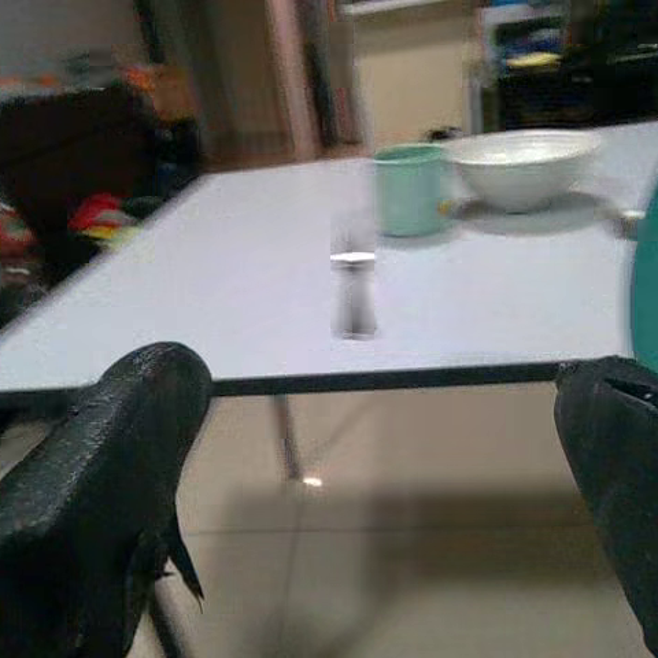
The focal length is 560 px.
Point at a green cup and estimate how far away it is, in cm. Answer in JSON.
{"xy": [410, 170], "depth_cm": 51.1}
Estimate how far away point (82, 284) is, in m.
0.567
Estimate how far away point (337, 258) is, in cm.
50.8
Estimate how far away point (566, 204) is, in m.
0.569
